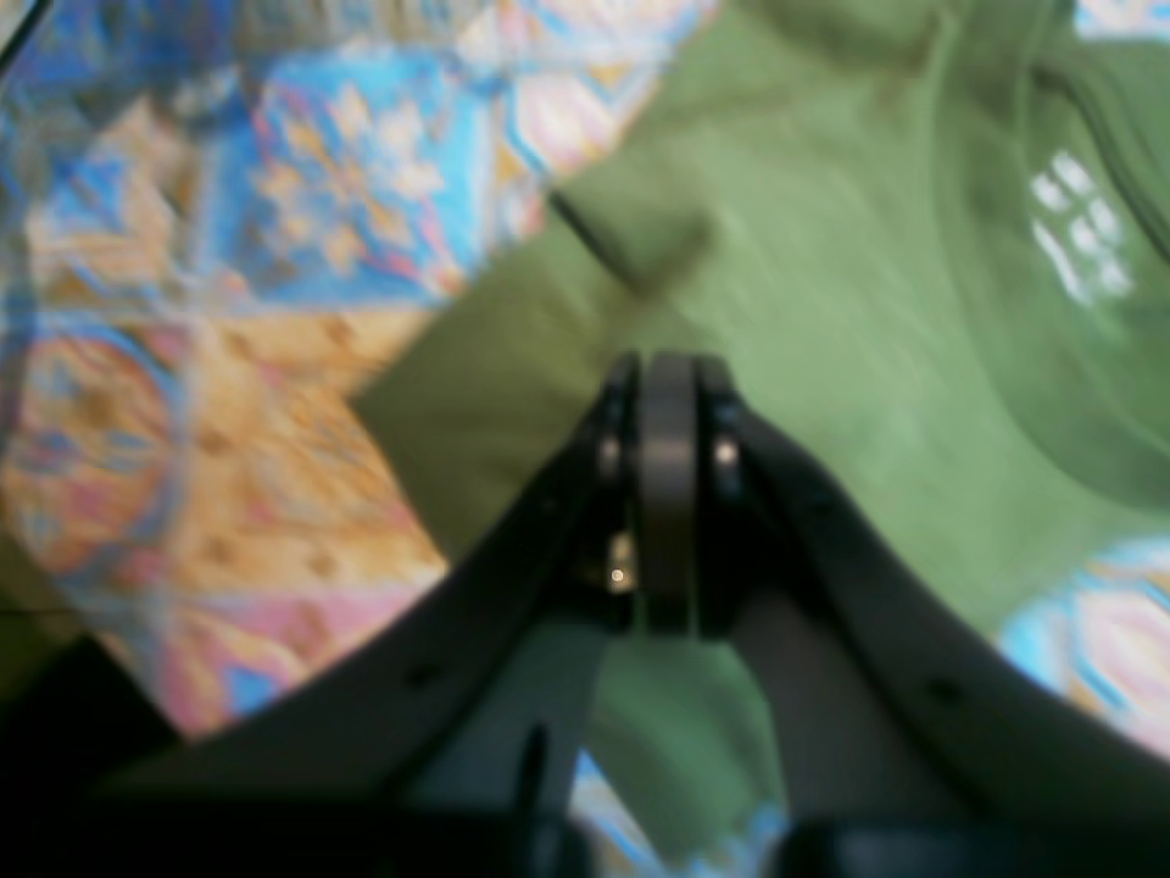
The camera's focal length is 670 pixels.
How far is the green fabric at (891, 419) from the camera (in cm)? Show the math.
True size ≈ 20.7 cm
Edge pixels: (669, 76), (1015, 609)
Size in the image = √((1015 - 669)² + (609 - 76)²) = 635 px
Depth = focal length · true size / size in the image = 670 · 20.7 / 635 = 21.8 cm
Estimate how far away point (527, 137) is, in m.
0.23
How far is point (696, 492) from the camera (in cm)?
9.2
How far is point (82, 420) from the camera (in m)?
0.21
